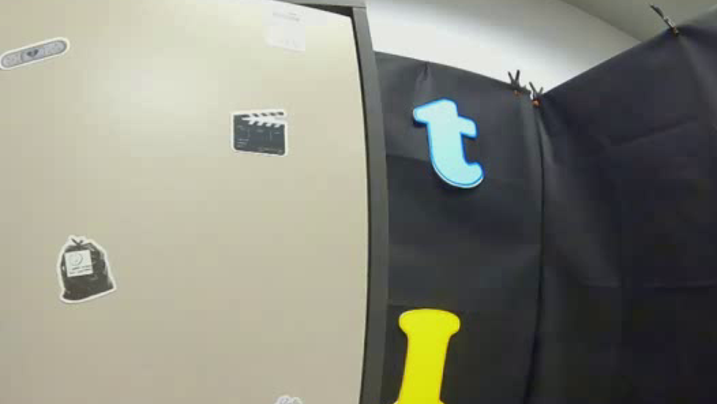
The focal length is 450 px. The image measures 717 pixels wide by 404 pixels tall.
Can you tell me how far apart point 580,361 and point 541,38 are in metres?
1.301

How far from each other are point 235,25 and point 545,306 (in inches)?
40.25

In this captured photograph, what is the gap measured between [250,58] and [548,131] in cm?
108.9

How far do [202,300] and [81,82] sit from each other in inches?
9.38

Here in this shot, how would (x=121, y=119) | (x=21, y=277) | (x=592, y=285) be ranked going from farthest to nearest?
1. (x=592, y=285)
2. (x=121, y=119)
3. (x=21, y=277)

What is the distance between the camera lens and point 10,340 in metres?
0.229

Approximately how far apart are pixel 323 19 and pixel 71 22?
0.248 meters

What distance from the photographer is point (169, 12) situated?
1.189 ft

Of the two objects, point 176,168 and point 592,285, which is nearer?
point 176,168

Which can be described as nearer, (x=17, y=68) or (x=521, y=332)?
(x=17, y=68)

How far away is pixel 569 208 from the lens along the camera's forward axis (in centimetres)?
110.2

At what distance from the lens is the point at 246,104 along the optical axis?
36.0 cm

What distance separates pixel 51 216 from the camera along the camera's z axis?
10.62 inches

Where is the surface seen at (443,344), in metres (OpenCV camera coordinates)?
(0.211, 0.353, 0.948)

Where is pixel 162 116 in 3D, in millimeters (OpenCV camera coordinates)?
(-153, -85, 328)

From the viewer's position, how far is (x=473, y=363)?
960 millimetres

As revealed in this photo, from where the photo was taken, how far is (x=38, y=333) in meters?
0.241

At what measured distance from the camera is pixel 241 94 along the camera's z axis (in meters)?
0.361

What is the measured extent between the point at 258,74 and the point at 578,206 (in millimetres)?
990

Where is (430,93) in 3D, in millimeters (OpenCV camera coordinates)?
(206, -331, 1147)

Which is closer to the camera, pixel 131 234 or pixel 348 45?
pixel 131 234

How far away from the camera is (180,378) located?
27.6 cm

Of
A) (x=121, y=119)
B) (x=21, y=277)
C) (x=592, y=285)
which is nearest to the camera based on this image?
(x=21, y=277)
